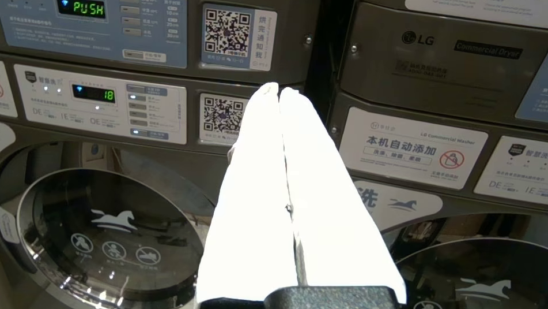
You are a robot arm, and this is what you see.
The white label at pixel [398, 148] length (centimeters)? ~19.2 cm
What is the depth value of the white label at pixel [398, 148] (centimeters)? ~56.4 cm
